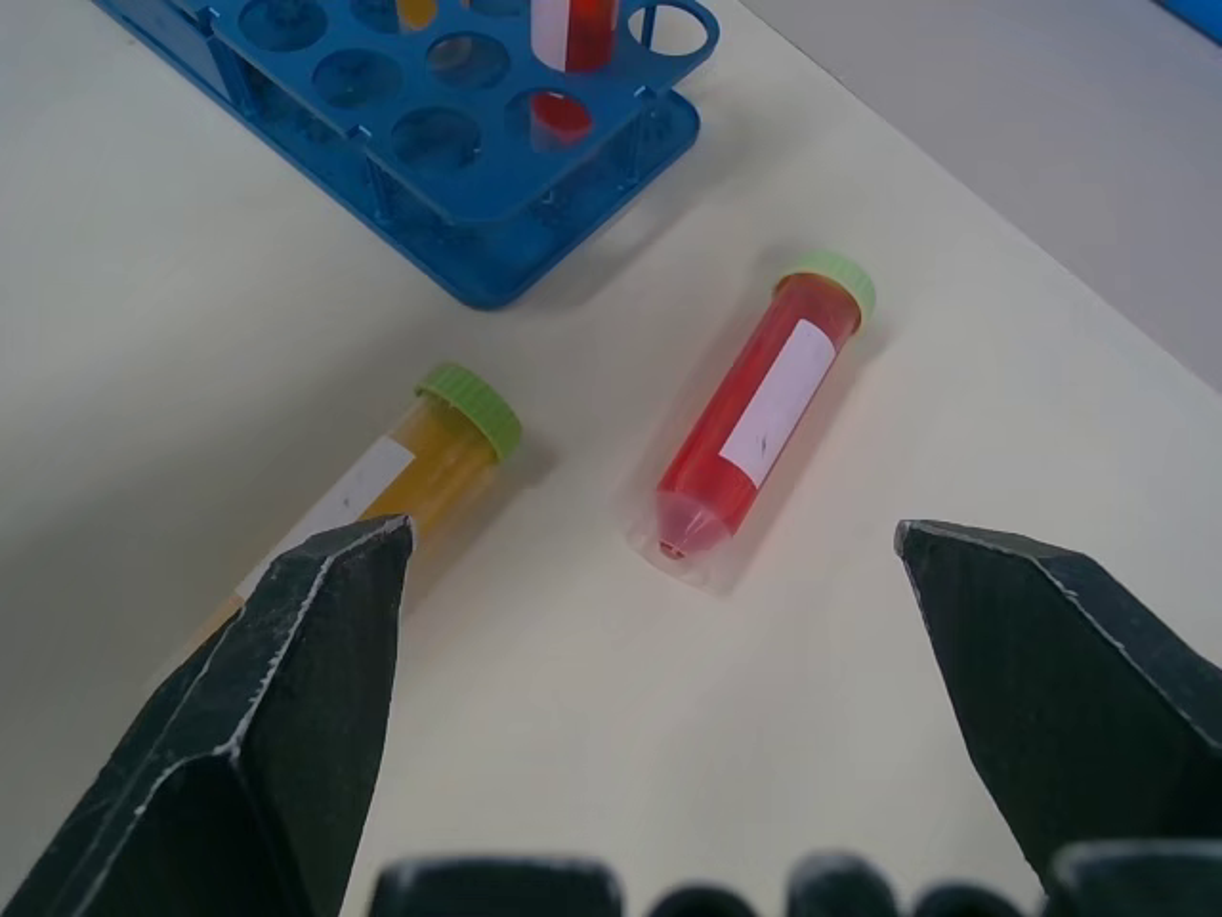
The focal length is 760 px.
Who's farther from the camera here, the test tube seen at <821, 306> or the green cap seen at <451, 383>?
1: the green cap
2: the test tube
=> 2
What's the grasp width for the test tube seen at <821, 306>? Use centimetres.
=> 2.8 cm
